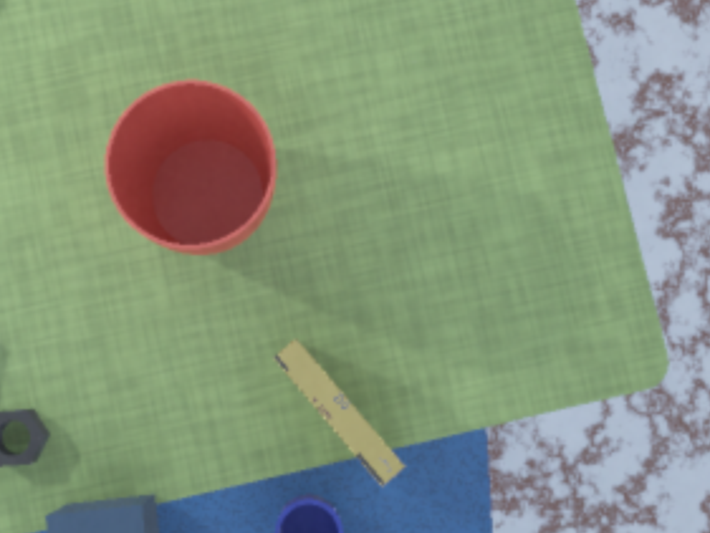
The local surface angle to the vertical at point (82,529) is 90 degrees.
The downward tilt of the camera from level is 84 degrees.
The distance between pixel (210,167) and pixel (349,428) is 0.18 m.
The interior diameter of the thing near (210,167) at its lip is 0.08 m.
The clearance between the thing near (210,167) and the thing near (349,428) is 0.06 m.
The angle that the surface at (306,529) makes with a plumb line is 90 degrees.
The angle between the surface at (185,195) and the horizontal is 0 degrees.
